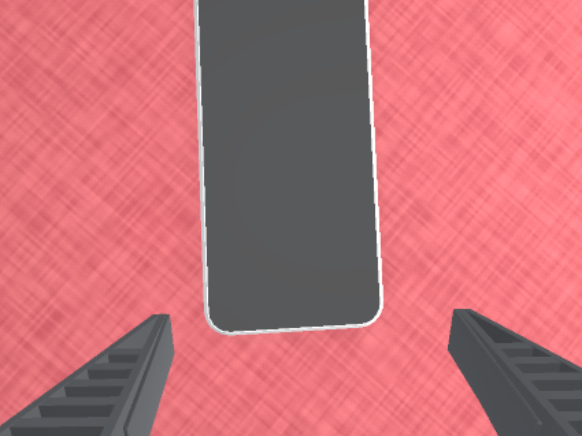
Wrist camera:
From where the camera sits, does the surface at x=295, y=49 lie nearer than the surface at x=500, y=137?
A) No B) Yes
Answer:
B)
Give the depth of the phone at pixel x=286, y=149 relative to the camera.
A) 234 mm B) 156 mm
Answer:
B)
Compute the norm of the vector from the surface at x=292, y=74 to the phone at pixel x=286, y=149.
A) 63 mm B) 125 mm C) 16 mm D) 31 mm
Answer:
D)
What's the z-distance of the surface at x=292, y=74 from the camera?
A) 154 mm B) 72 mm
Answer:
A)
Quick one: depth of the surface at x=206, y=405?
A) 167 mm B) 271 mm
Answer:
A)
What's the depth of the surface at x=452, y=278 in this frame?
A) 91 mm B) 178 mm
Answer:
B)
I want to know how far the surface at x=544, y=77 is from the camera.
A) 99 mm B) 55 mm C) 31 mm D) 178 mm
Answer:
D)
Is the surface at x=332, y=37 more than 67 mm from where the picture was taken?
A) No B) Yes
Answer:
B)
